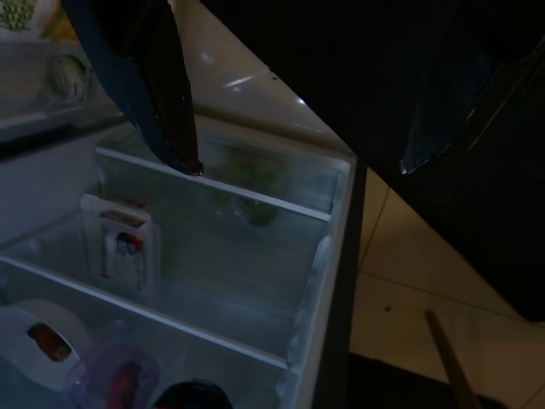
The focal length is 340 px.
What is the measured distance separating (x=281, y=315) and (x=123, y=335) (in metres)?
0.28

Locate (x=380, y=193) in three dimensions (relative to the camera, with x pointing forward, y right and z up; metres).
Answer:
(0.770, 0.244, 0.036)

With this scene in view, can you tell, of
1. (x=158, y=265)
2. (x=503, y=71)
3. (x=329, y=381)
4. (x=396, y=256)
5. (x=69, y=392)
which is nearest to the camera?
(x=503, y=71)

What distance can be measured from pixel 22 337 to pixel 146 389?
19.8 centimetres

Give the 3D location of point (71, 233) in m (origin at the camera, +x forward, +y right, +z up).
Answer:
(0.564, -0.341, -0.039)

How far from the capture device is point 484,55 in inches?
2.59

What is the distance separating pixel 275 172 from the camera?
669mm

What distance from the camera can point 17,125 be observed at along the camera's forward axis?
438mm

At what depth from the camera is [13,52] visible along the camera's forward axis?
0.37m

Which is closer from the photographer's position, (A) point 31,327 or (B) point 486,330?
(A) point 31,327

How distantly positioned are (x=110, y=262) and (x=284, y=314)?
0.32 m

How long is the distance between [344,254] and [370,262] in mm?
498

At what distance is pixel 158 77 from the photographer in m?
0.07

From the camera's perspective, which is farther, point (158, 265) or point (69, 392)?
point (158, 265)

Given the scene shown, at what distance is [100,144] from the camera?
57.8cm

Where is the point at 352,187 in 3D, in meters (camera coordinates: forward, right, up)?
(0.571, 0.135, 0.039)

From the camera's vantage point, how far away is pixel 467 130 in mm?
76

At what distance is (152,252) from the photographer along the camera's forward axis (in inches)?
21.67

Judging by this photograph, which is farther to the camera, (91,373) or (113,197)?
(113,197)

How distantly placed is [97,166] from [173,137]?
58.1 cm

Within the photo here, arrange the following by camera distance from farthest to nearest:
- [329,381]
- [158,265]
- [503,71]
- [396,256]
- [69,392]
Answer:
[396,256] > [158,265] > [69,392] > [329,381] > [503,71]

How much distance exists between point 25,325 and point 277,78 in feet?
2.01

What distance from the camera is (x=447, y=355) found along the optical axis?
2.537ft
